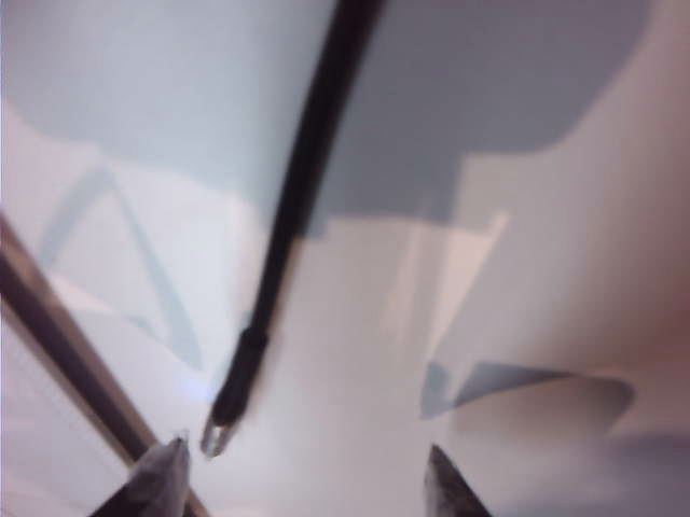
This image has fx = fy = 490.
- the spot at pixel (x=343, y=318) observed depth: 9.2 cm
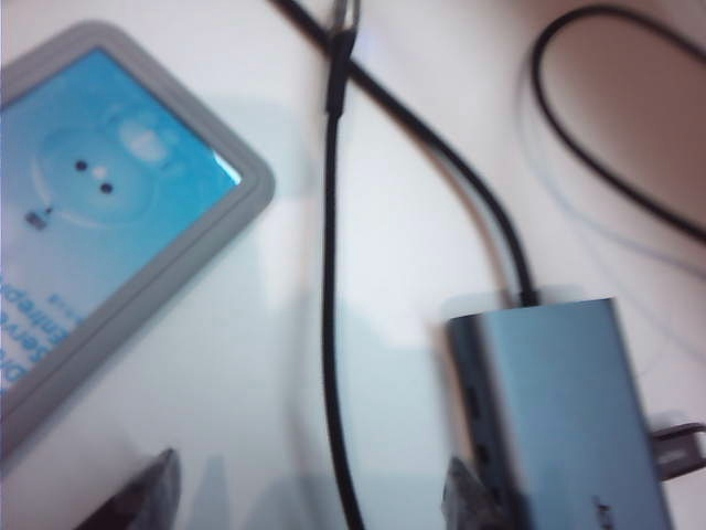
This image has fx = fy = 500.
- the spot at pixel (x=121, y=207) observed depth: 12.5 cm
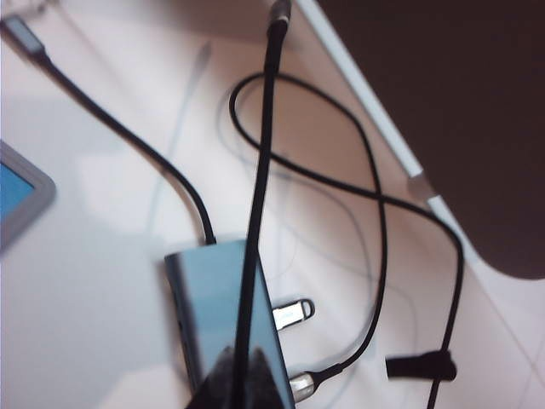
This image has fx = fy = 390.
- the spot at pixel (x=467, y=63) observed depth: 25.6 cm
